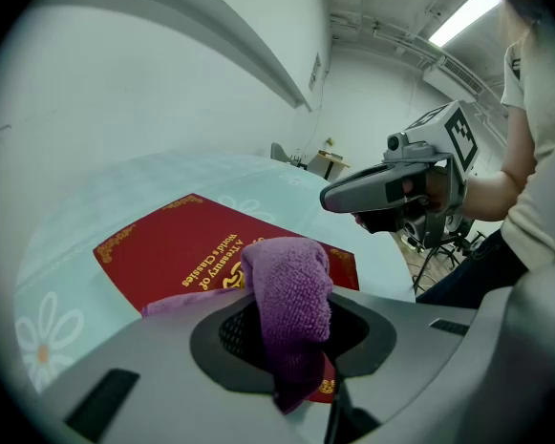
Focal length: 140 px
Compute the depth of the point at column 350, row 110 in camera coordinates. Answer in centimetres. 208.8 centimetres
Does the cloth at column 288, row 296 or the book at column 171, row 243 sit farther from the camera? the book
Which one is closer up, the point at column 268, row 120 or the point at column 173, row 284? the point at column 173, row 284
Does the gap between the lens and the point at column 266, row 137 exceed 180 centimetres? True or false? false
